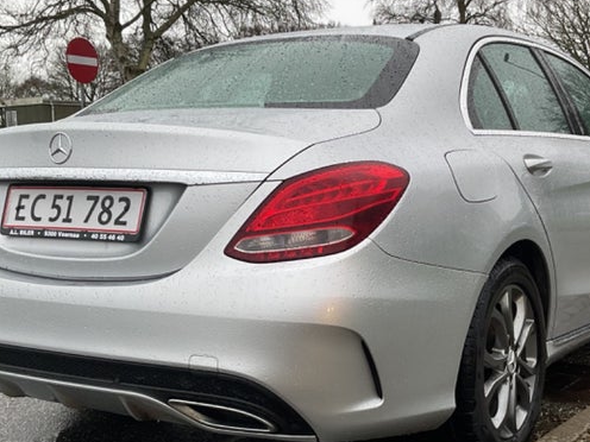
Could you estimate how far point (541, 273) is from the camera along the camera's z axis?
3.73 metres

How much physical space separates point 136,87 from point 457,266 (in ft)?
5.52

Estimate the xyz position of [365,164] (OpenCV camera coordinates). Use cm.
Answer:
(20, -16, 288)

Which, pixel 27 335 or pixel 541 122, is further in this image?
pixel 541 122

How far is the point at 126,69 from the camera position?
89.1 feet

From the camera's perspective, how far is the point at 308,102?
331 centimetres

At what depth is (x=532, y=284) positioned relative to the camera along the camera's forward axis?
3588 millimetres

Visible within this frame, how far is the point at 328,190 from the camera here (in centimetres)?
279

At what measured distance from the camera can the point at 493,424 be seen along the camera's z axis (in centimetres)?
336

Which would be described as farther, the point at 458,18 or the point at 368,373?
the point at 458,18

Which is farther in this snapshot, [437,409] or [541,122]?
[541,122]

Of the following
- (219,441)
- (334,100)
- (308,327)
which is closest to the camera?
(308,327)

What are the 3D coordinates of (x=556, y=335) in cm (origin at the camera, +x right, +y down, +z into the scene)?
(104, 46, 391)

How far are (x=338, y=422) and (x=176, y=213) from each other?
2.47 ft

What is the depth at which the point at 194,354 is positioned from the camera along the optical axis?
8.98 feet

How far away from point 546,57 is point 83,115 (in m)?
2.13

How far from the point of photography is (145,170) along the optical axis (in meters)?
2.94

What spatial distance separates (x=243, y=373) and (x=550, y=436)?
155cm

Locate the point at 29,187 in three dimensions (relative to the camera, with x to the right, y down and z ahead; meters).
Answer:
(-0.85, -0.11, 3.22)

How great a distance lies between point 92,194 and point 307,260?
752 millimetres

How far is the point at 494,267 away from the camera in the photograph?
332 cm

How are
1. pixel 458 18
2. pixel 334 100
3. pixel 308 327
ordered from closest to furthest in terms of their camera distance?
1. pixel 308 327
2. pixel 334 100
3. pixel 458 18

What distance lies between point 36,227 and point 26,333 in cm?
34
